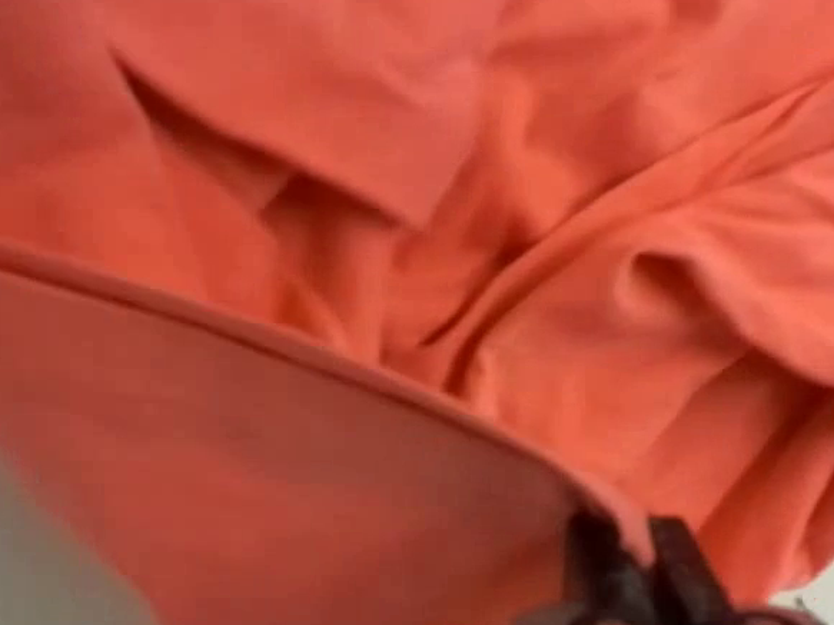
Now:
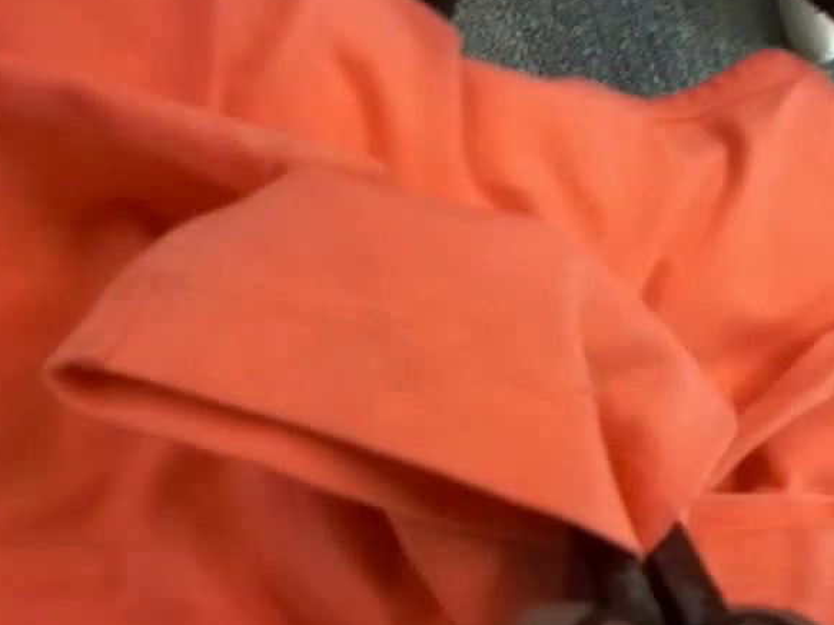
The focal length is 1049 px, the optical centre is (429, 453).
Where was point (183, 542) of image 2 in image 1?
out of view
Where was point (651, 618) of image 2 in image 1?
on the gripper
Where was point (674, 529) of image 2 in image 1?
on the gripper
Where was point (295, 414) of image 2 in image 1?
out of view
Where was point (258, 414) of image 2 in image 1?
out of view
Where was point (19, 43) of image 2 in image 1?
out of view
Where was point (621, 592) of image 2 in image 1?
on the gripper
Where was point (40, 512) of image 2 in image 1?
out of view
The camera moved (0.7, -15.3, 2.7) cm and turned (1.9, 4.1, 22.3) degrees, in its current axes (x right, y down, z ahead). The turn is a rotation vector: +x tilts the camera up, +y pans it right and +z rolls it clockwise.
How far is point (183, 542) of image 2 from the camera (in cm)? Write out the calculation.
Match in image 1: out of view, so can't triangulate
Depth ~ 19.9 cm
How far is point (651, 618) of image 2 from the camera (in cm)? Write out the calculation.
Match in image 1: it moves with the camera, so can't triangulate
Depth ~ 13.3 cm
